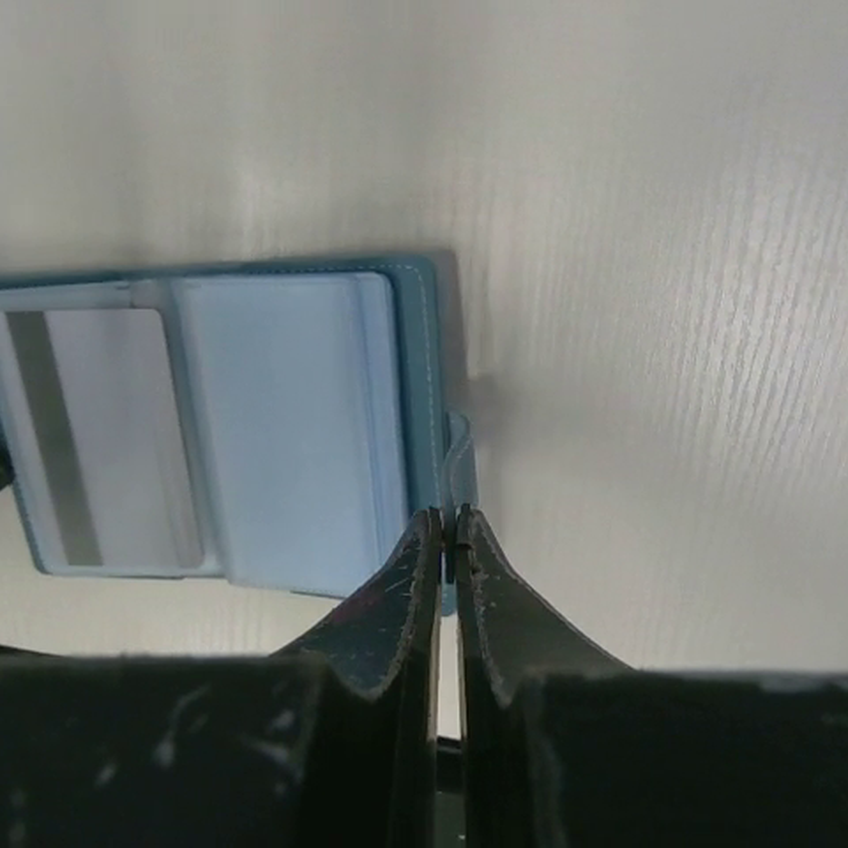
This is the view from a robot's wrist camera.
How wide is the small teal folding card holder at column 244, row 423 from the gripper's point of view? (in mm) Roughly 97 millimeters.
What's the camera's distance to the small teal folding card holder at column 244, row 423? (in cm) Roughly 20.1 centimeters.
